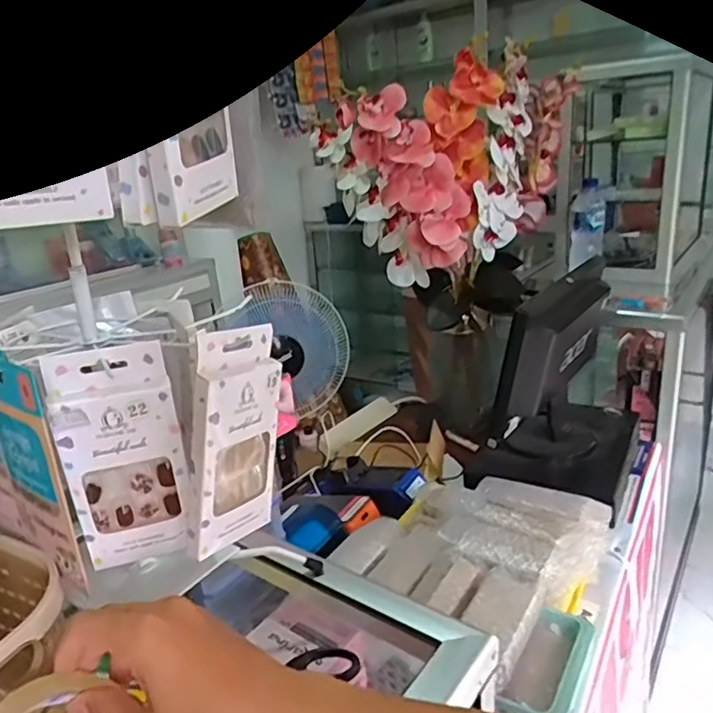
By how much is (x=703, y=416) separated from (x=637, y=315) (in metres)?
1.47

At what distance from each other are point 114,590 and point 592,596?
22.85 inches

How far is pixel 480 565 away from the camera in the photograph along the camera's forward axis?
0.68 m

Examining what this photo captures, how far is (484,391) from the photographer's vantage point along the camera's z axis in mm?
1206

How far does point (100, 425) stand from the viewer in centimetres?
35.3

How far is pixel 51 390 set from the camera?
0.35 metres

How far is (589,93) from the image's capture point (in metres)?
1.39

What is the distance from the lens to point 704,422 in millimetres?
2325

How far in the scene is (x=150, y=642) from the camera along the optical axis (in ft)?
0.97

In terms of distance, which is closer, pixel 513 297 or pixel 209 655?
pixel 209 655

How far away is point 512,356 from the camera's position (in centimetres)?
84.5

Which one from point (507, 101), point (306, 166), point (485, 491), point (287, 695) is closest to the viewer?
point (287, 695)

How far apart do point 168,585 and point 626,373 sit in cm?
96.8

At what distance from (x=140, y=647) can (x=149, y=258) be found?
210.8cm

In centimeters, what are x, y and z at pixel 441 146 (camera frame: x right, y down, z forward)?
(14.0, -34.3, 99.4)

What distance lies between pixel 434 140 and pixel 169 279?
1.48 metres

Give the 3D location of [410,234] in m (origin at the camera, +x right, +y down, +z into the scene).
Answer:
(0.095, -0.214, 1.067)

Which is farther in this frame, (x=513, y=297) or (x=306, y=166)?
(x=306, y=166)

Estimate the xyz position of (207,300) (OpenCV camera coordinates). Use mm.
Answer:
(-532, -199, 2168)

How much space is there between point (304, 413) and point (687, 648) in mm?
1491

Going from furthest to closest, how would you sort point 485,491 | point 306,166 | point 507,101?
point 306,166 > point 507,101 > point 485,491

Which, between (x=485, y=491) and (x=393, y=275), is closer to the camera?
(x=485, y=491)

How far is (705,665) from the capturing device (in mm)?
1595
